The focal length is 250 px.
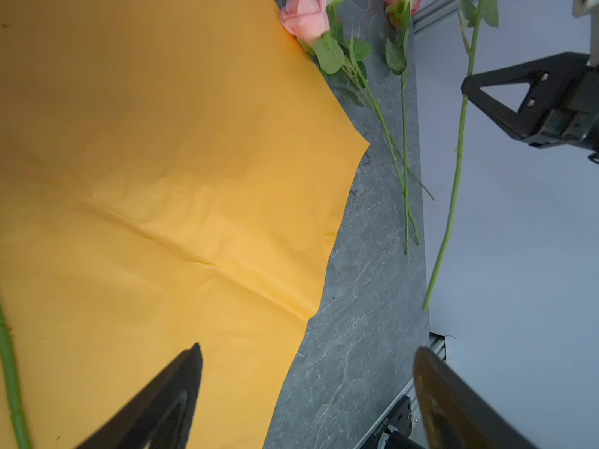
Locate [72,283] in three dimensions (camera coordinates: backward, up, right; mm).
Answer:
(-171, -37, -153)

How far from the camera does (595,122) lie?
21.0 centimetres

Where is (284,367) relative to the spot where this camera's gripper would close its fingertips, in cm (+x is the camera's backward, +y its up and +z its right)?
(-19.5, -10.2, -1.7)

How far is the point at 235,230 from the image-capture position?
0.248 meters

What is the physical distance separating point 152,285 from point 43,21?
17.9cm

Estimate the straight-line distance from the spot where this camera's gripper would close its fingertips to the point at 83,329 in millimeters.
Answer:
169

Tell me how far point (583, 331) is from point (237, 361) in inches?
24.86

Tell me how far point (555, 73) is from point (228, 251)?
1.072 feet

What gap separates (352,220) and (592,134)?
25.1 cm

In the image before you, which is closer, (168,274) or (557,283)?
(168,274)

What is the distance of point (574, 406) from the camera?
493mm

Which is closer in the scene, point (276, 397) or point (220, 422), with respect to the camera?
point (220, 422)

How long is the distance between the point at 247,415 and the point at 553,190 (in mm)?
606

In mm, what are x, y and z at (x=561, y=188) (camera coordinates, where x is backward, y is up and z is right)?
(-454, 61, 474)

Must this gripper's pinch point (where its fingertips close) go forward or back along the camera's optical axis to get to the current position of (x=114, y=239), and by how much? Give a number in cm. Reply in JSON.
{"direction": "forward", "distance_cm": 9.1}

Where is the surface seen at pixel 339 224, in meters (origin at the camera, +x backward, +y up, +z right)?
(-0.355, 0.001, 0.056)

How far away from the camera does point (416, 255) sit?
1.753 feet

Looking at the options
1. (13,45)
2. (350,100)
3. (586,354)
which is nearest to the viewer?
(13,45)

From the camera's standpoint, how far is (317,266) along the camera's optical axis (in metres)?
0.316

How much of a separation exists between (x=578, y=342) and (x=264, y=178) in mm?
652

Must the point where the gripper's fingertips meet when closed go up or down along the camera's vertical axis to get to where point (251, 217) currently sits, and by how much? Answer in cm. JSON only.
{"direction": "up", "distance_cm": 5.7}

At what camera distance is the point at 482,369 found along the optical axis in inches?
23.33

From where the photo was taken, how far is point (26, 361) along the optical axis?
0.156 m

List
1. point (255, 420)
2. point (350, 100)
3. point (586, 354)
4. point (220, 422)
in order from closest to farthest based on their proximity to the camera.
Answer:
point (220, 422) < point (255, 420) < point (350, 100) < point (586, 354)

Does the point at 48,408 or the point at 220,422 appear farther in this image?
the point at 220,422

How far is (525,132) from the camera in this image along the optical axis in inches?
9.30

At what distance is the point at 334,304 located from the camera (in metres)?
0.354
